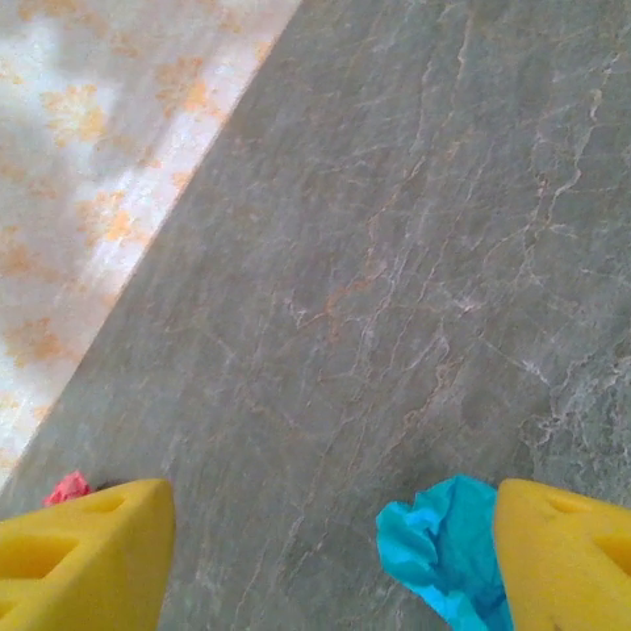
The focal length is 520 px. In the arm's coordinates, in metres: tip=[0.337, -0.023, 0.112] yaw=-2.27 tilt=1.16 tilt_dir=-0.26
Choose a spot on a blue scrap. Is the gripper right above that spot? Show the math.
Blue scrap: at (441, 544)
Where the gripper would land: (562, 542)
Error right in the picture ~ -0.038 m
Error up in the picture ~ 0.001 m
Picture right, in the arm's axes = (cos(yaw), sin(yaw)) = (cos(-2.27), sin(-2.27)) = (-0.644, -0.765)
Picture up, in the arm's axes = (-sin(yaw), cos(yaw)) = (0.765, -0.644)
Move = error right * picture right + error up * picture up = -0.038 * (-0.644, -0.765) + 0.001 * (0.765, -0.644) = (0.025, 0.028) m
Target = tip + move = (0.337, -0.023) + (0.025, 0.028) = (0.362, 0.005) m
Length of the move = sqrt(0.025**2 + 0.028**2) = 0.038 m
Lined up (within 0.02 m)? 0.038 >= 0.02, so no
